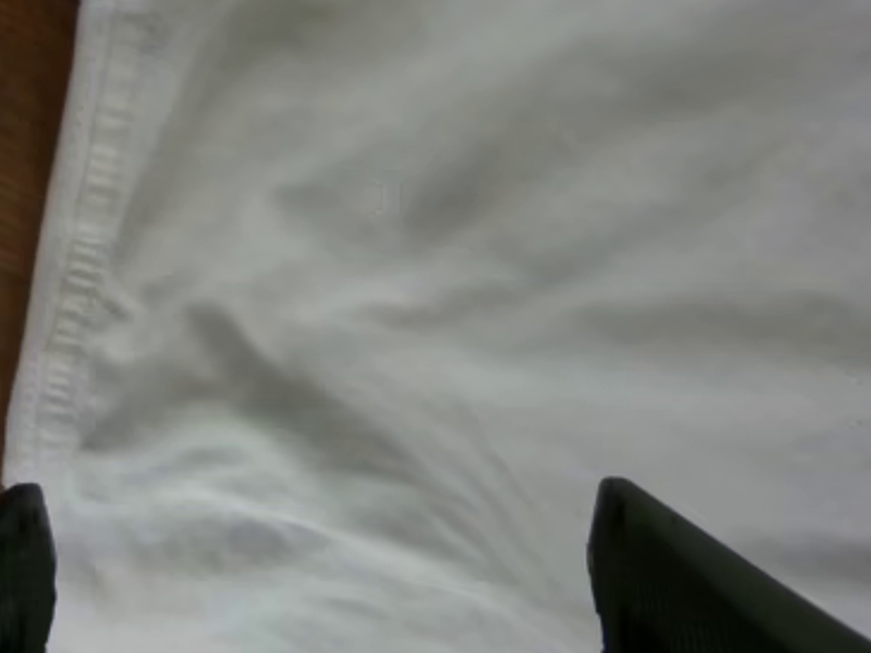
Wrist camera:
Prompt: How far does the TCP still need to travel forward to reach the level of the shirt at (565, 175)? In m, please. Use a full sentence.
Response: The along-axis distance from the fingertips to the shirt at (565, 175) works out to 0.069m.

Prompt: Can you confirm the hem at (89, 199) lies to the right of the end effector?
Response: No.

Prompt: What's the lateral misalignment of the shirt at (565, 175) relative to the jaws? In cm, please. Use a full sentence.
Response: Measured sideways from the fingers, the position of the shirt at (565, 175) is 4.6cm to the right.

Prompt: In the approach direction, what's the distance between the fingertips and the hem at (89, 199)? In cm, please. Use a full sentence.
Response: Counting only the direction the gripper points, the hem at (89, 199) is ahead of the jaw tips by 6.5cm.

